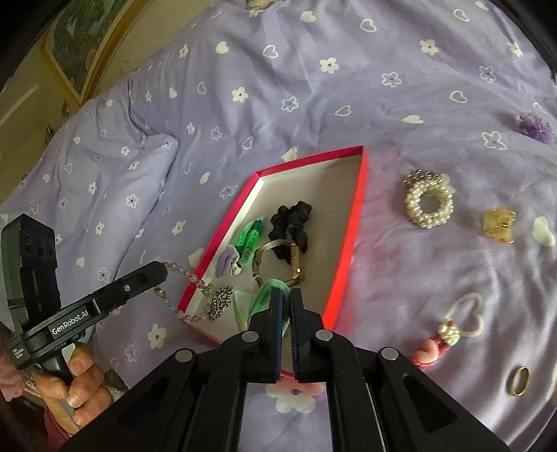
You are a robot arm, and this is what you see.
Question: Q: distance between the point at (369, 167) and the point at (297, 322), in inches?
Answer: Close to 9.9 inches.

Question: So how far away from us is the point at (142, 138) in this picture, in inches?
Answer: Somewhere near 27.1 inches.

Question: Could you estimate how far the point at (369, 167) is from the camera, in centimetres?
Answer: The camera is 27.0 centimetres from the point at (369, 167).

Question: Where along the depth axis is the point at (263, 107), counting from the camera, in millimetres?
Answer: The depth is 456 millimetres.

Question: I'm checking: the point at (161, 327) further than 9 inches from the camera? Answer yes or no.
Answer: yes

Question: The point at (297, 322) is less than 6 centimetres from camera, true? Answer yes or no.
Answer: no

